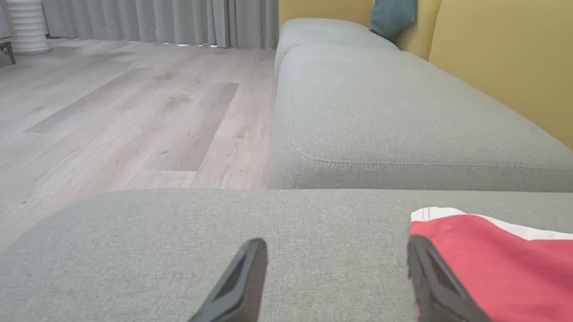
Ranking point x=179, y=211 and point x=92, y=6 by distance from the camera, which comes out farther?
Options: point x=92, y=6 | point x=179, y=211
point x=92, y=6
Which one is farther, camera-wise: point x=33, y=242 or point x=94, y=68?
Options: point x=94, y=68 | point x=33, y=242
point x=94, y=68
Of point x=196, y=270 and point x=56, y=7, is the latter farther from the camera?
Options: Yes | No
Yes
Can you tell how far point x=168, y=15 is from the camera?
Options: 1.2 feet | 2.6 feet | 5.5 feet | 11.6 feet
11.6 feet
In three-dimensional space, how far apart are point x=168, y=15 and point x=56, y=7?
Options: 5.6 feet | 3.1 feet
3.1 feet
